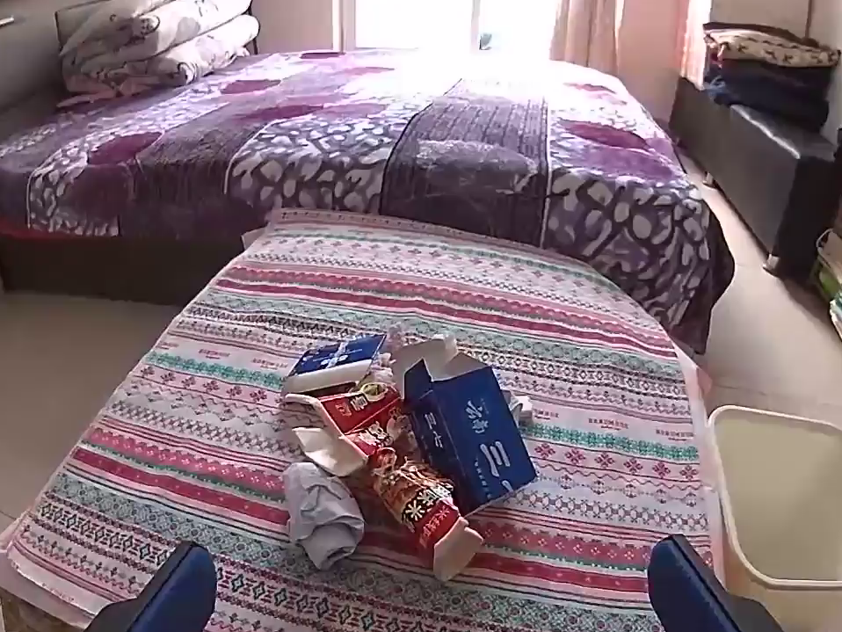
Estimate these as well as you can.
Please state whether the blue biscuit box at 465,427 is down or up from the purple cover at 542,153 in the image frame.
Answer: down
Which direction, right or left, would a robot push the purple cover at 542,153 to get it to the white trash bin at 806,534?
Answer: right
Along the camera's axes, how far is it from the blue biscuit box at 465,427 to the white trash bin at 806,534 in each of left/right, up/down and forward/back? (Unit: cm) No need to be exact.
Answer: right by 46cm, then down by 15cm, then forward by 14cm
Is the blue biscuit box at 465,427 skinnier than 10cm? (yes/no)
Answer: yes
